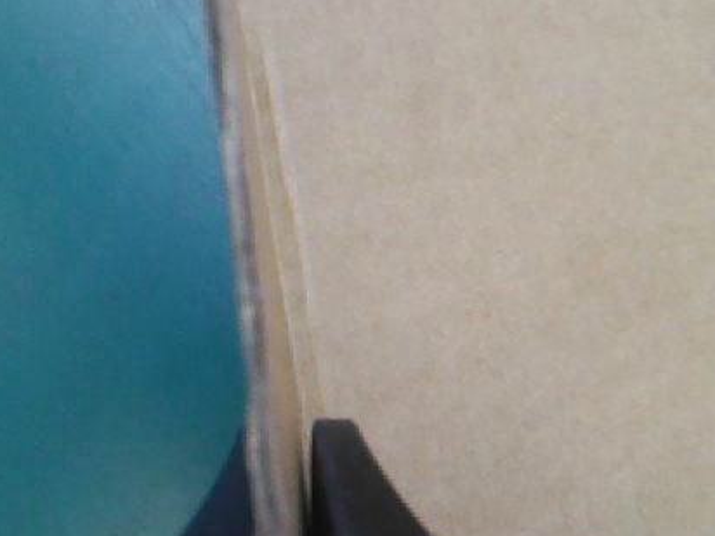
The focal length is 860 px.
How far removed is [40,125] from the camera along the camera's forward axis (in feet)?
0.880

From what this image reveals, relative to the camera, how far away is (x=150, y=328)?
267 millimetres

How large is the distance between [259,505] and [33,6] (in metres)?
0.227

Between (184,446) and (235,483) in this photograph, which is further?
(184,446)

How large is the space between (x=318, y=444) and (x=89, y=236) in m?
0.183

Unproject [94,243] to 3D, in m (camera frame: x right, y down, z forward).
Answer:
(-0.084, -0.008, 0.268)

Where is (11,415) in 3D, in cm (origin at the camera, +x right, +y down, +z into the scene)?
(-11.1, 4.8, 27.0)

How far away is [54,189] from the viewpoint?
0.268 m

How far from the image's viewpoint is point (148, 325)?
0.878 ft

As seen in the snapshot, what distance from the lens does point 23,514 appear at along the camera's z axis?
0.885ft

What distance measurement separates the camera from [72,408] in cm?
26.9

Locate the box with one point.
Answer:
(542, 198)

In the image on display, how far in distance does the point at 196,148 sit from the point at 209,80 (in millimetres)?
22

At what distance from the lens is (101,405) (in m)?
0.268

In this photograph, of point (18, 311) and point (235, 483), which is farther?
point (18, 311)

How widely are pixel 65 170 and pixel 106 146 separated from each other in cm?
1.6

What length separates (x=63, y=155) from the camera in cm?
26.8

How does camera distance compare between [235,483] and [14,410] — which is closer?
[235,483]
